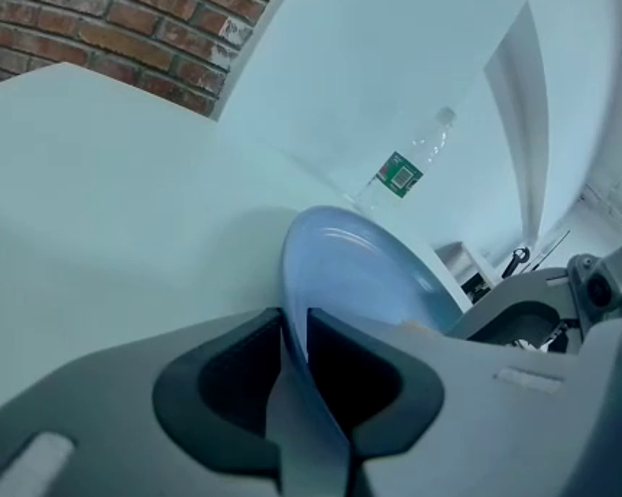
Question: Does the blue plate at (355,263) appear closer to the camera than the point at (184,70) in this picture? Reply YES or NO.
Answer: YES

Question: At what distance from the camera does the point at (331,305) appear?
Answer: around 18.0 centimeters

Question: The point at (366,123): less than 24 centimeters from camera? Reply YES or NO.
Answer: NO

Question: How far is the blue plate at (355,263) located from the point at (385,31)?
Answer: around 36.5 centimeters

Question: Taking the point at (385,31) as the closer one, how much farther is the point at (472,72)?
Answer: around 8.8 centimeters

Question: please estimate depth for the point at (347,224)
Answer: around 24.5 centimeters

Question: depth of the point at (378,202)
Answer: around 36.9 centimeters

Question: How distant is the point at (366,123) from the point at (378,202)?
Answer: around 15.4 centimeters

